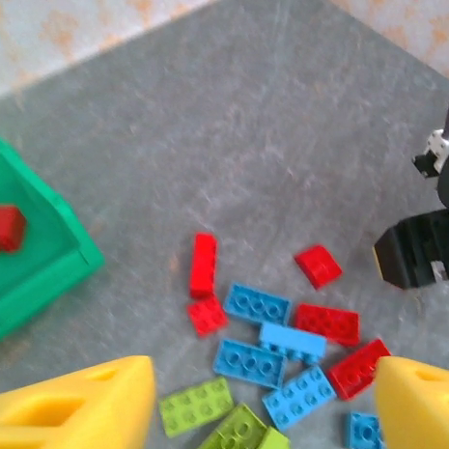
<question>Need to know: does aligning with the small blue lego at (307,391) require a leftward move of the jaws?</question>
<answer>no</answer>
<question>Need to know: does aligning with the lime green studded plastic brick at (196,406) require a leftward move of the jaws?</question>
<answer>yes</answer>
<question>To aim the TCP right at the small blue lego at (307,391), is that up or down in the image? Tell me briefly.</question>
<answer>Down, in the image.</answer>
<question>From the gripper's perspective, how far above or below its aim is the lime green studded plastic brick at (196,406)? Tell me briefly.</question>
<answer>Roughly 22.2 cm down.</answer>
